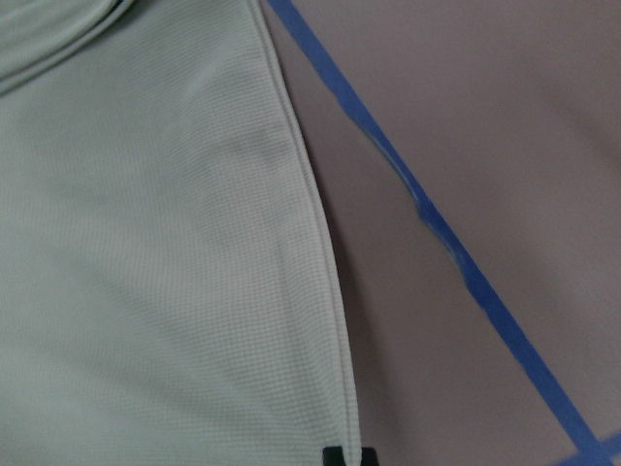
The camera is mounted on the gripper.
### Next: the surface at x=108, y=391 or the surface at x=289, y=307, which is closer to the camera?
the surface at x=289, y=307

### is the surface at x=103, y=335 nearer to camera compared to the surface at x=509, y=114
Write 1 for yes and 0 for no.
0

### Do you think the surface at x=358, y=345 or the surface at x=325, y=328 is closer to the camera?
the surface at x=325, y=328

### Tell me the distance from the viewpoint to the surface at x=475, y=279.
about 8.6 inches

